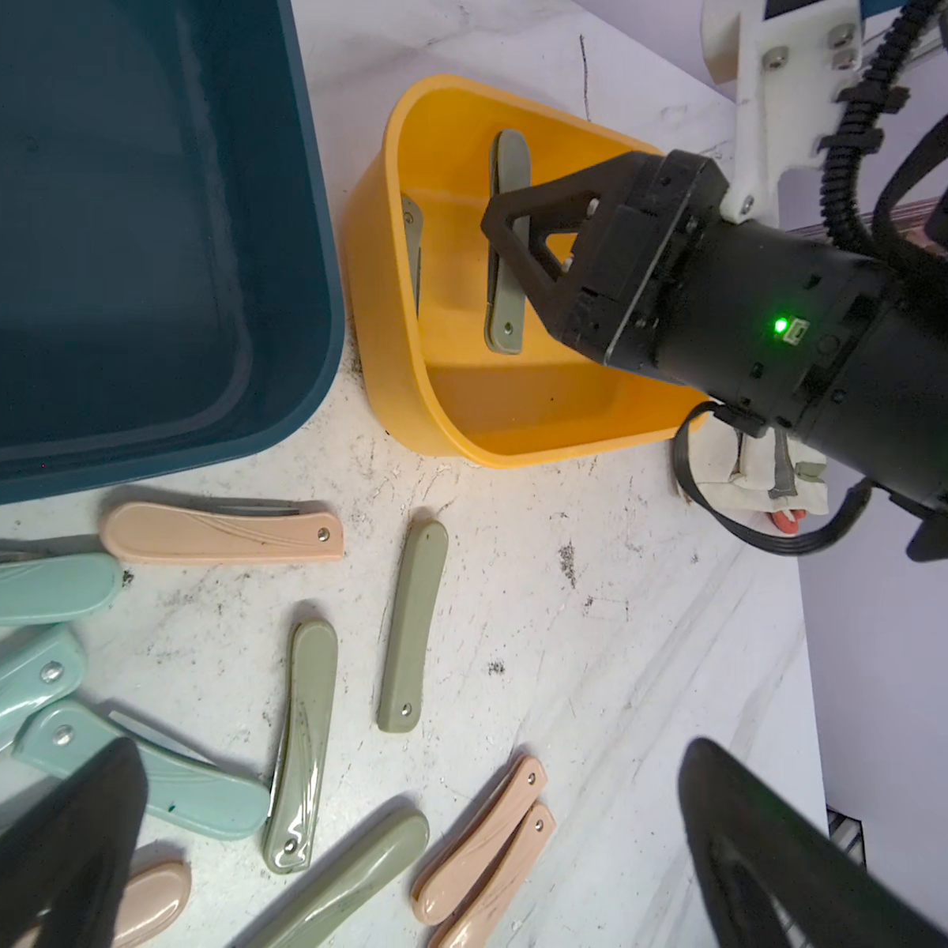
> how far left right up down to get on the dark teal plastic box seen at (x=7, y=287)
To center the dark teal plastic box on the tool axis, the gripper moves 14.7 cm left and 5.6 cm up.
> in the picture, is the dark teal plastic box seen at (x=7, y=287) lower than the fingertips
No.
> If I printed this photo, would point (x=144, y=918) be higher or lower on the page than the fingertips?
In the photo, point (x=144, y=918) appears lower than the fingertips.
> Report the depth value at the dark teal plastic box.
The dark teal plastic box lies at roughly 19.0 cm from the camera.
